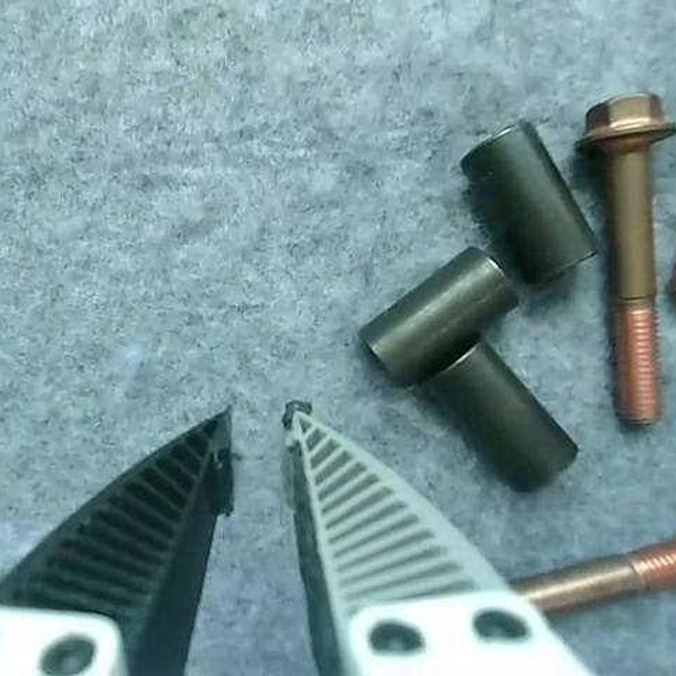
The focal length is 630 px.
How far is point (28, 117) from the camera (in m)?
0.173
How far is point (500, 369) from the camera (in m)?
0.145
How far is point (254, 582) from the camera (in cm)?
16.2
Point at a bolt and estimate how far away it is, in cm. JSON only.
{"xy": [627, 254], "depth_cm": 14.7}
